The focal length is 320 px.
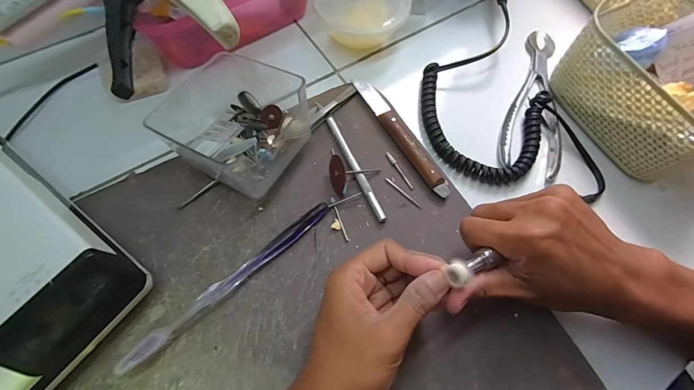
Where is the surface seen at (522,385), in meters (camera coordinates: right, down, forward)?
(0.134, 0.146, 0.244)

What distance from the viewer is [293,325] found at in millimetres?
251

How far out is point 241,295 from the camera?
10.12 inches

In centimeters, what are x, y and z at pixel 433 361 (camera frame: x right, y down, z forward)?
(6.7, 12.8, 24.6)

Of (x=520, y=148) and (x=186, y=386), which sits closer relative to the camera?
(x=186, y=386)

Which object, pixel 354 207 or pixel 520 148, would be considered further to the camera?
pixel 520 148

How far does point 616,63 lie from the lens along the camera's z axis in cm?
27.5

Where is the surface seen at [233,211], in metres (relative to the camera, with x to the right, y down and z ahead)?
(-0.101, 0.015, 0.284)

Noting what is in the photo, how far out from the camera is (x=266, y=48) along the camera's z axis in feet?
1.209

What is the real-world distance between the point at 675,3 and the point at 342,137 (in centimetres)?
34.5

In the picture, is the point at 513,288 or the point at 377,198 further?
the point at 377,198

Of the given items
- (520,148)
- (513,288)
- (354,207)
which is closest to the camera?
(513,288)

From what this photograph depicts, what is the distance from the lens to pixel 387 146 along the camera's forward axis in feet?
1.037

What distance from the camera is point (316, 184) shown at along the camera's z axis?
298 mm

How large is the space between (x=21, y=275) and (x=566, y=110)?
47.1 centimetres

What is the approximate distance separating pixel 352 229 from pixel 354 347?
0.111m

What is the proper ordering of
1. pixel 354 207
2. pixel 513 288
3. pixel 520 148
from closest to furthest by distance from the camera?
1. pixel 513 288
2. pixel 354 207
3. pixel 520 148

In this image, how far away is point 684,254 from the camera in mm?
296

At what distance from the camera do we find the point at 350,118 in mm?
326

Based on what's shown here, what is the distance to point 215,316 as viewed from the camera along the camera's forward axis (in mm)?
250

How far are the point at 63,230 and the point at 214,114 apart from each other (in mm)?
148

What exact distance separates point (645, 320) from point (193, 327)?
1.068 ft

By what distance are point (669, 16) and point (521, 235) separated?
0.313 m
